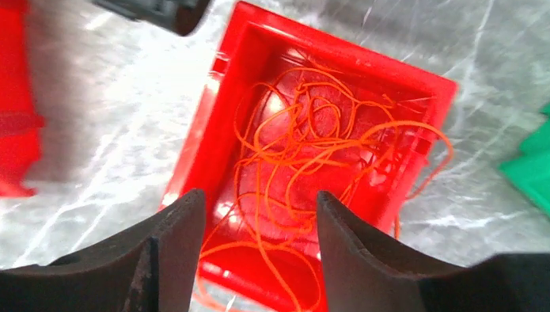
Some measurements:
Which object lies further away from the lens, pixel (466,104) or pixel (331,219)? pixel (466,104)
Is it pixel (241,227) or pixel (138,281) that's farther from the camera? pixel (241,227)
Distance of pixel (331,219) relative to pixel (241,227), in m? 0.169 m
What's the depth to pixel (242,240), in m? 0.267 m
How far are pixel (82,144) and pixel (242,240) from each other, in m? 0.152 m
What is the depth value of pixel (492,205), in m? 0.247 m
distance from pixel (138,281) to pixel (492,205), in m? 0.253 m
